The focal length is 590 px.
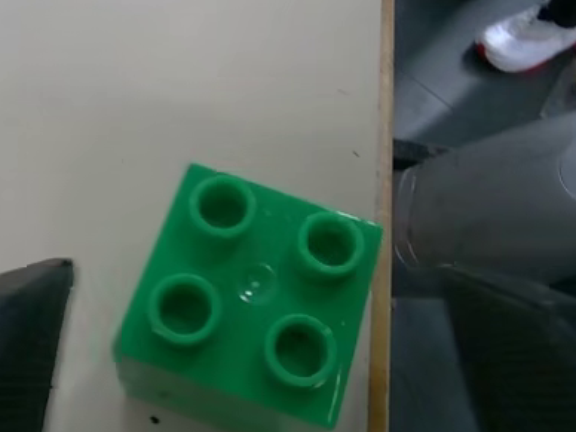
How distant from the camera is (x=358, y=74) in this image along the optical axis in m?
0.149

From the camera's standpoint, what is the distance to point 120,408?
4.08 inches

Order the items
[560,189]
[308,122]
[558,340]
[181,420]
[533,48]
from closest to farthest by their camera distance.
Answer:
[558,340] → [181,420] → [308,122] → [560,189] → [533,48]

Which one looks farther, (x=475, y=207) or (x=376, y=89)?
(x=475, y=207)

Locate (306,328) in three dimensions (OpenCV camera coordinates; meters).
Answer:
(0.003, 0.017, 0.087)

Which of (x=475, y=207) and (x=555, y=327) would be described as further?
(x=475, y=207)

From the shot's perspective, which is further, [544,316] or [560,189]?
[560,189]

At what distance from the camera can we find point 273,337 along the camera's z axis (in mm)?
85

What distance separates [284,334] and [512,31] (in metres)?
1.229

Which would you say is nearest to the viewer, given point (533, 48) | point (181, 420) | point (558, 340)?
point (558, 340)

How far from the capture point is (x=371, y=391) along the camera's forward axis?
0.119 m

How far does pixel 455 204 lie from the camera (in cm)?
35.4

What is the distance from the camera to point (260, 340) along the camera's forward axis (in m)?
0.087

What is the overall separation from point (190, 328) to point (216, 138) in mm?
60

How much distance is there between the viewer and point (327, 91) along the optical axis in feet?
0.479

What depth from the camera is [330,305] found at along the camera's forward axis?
0.299 ft

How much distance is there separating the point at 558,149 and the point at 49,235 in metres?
0.276

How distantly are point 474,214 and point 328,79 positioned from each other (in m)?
0.221

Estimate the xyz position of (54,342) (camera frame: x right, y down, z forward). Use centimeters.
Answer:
(-3.6, 2.0, 8.6)

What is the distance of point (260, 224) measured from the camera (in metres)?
0.094

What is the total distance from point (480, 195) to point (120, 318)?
0.895 feet

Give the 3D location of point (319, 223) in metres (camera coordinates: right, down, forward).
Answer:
(0.005, 0.001, 0.092)
